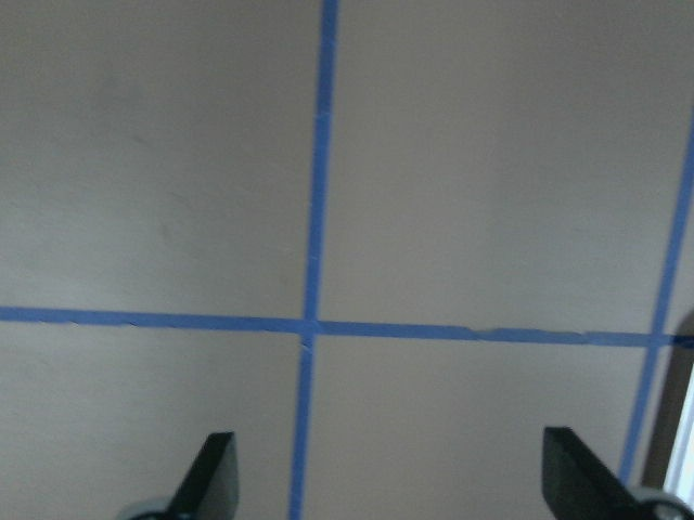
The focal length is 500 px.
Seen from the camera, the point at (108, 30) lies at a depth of 28.7 cm.
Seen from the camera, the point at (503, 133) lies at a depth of 31.1 cm.
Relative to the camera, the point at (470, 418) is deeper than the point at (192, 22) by 6.6 cm.
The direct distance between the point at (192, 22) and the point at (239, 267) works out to 14.6 cm.
